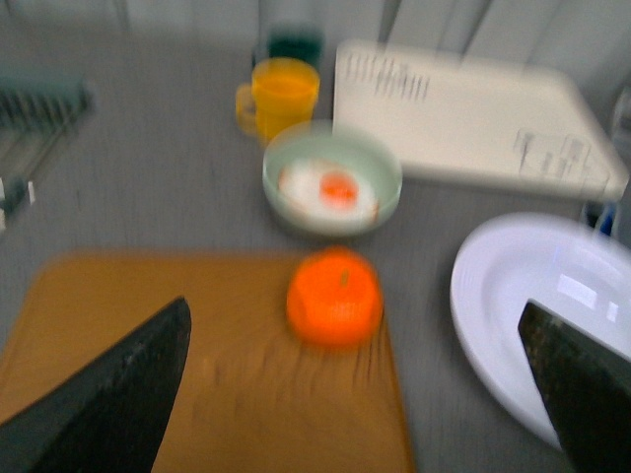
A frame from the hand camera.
Question: To slide the plate near <512, 295> away from the centre of the photo, which side of it should you push on, left or right?
Answer: left

Question: If each half of the frame held a separate inventory, which half's inventory, left or right, would contain the plate near <512, 295>?
Answer: right

